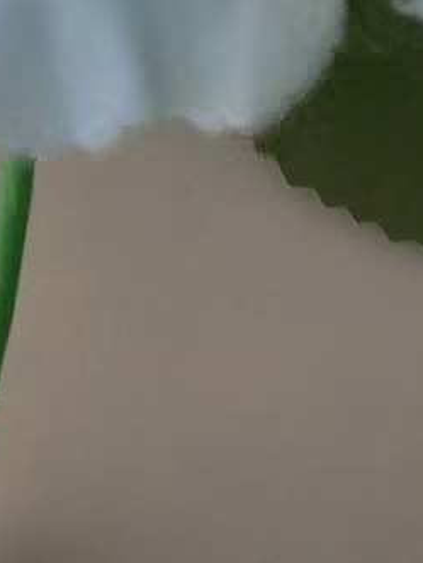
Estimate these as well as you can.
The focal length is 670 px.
<question>How far into the scene is the surface at <138, 251>, counting from the camera? (in cm) Round it. Don't use digits.</question>
<answer>Eleven centimetres</answer>
<question>Let me know whether the surface at <145, 150> is farther from the camera than 8.8 centimetres. Answer yes or no.</question>
<answer>Yes</answer>
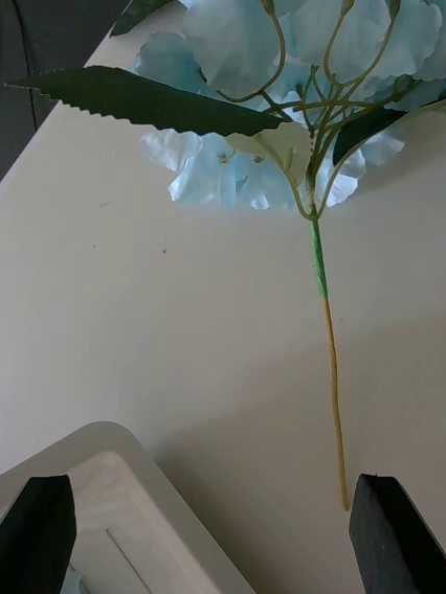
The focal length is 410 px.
<question>How far into the scene is the blue flower seen at <280, 54>, counting from the camera? (in cm) Round it. Don't use digits.</question>
<answer>Fifteen centimetres</answer>
<question>Let me know whether the surface at <236, 52> is farther from the camera than 30 centimetres. Answer yes or no.</question>
<answer>No</answer>
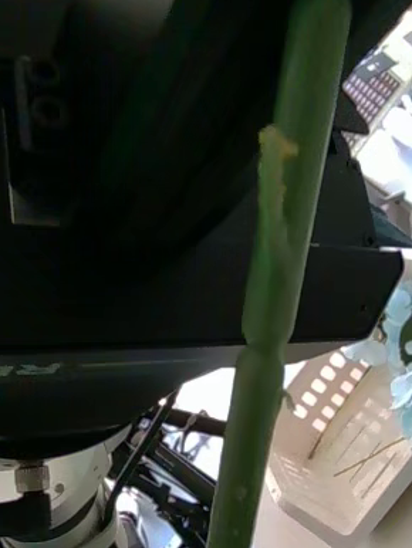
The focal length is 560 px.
<question>How far into the scene is the surface at <300, 256>, counting from the camera? (in cm) Round it. Don't use digits.</question>
<answer>Seven centimetres</answer>
<question>Let me know whether the surface at <293, 538> is farther from the camera than 42 centimetres. Answer yes or no.</question>
<answer>Yes</answer>
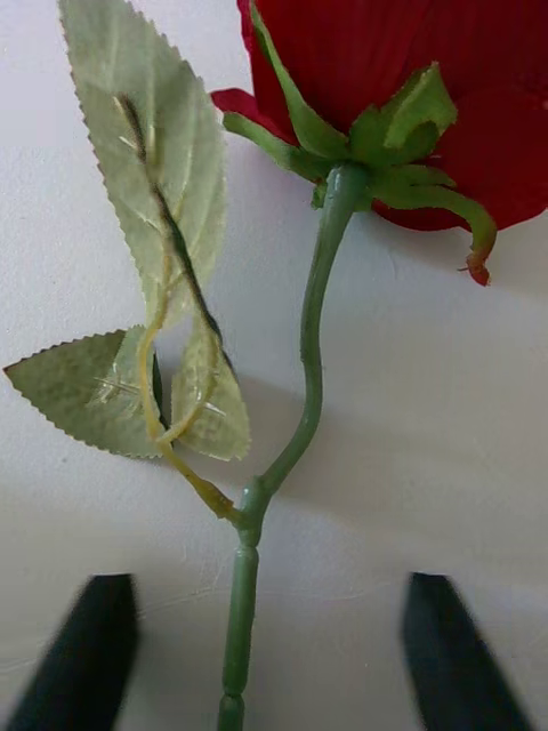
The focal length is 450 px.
<question>How far into the scene is the surface at <156, 637>, counting from the camera? (in cm) Round it. Don't use digits.</question>
<answer>Ten centimetres</answer>
<question>Let me know whether the surface at <251, 376> is farther from the camera than 8 centimetres. Answer yes or no.</question>
<answer>Yes</answer>
